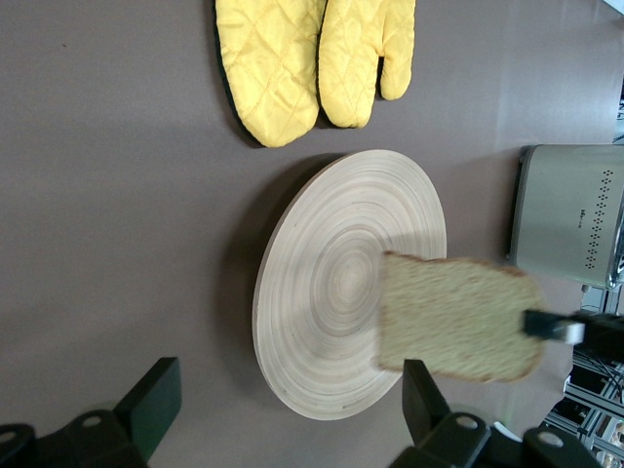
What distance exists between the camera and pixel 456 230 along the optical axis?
0.610 m

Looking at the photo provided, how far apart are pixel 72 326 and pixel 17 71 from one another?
0.547 feet

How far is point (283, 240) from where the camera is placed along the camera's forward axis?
1.076ft

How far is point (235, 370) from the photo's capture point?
0.368 meters

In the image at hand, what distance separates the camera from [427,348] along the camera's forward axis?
1.212 feet

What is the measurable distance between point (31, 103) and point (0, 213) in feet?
0.227

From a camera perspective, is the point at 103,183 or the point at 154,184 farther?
the point at 154,184

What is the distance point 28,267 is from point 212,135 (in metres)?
0.159

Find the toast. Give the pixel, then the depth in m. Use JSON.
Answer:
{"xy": [458, 316], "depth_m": 0.367}

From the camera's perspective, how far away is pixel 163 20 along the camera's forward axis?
0.268 metres

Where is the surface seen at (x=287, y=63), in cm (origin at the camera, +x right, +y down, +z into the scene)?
(-2.4, -15.1, 32.6)

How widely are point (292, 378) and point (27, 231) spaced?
0.827ft

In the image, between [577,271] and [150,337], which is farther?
[577,271]

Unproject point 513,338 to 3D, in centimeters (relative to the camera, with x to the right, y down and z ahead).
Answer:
(18.8, 9.6, 35.6)

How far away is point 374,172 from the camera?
39.4 cm

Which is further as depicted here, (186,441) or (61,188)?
(186,441)

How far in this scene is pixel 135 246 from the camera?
28.4 cm

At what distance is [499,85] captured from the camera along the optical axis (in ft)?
2.029

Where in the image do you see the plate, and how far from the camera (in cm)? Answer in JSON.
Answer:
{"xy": [312, 293], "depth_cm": 39.3}
